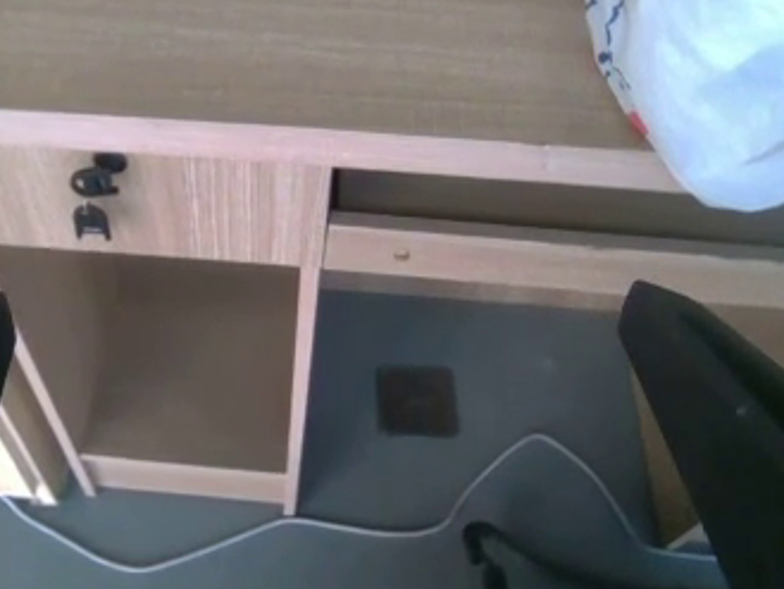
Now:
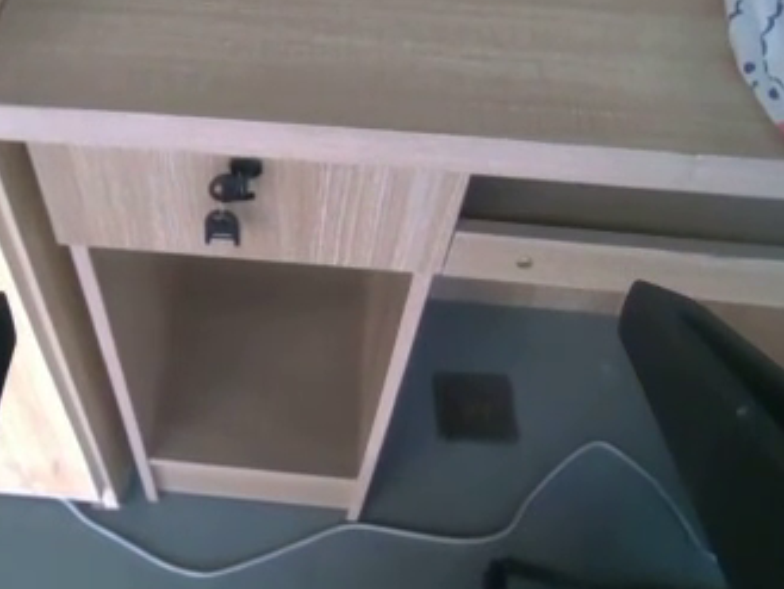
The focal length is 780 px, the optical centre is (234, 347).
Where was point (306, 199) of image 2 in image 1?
[175, 193]
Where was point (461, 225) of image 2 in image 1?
[333, 218]
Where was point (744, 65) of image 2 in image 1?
[599, 55]
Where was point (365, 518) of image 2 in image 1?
[302, 513]
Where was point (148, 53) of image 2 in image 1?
[8, 49]
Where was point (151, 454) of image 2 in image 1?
[81, 450]
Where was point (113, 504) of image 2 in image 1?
[50, 500]
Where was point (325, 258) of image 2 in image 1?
[205, 252]
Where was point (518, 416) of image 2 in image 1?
[459, 409]
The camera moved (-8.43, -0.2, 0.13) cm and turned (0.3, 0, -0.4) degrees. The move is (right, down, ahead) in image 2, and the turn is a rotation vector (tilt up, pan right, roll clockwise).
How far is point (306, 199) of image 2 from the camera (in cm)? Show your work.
In image 1: (175, 193)
Lens distortion: small
With the camera's turn undone = (175, 193) rotated by (-0.3, 0, 0.4) degrees = (176, 197)
Shift in x = 176 - 306 = -130 px
Pixels from centre = 176 - 234 = -58 px
Depth = (focal length * move right - pixels from centre * move ahead) / shift = (780 * (-8.43) - (-58) * 0.13) / (-130) = (-6575.4 - (-7.54)) / (-130) = -6567.86 / (-130) = 50.5 cm
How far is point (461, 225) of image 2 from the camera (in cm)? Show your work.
In image 1: (333, 218)
Lens distortion: small
With the camera's turn undone = (333, 218) rotated by (-0.3, 0, 0.4) degrees = (334, 223)
Shift in x = 334 - 461 = -127 px
Pixels from centre = 334 - 234 = 100 px
Depth = (focal length * move right - pixels from centre * move ahead) / shift = (780 * (-8.43) - 100 * 0.13) / (-127) = (-6575.4 - 13) / (-127) = -6588.4 / (-127) = 51.9 cm
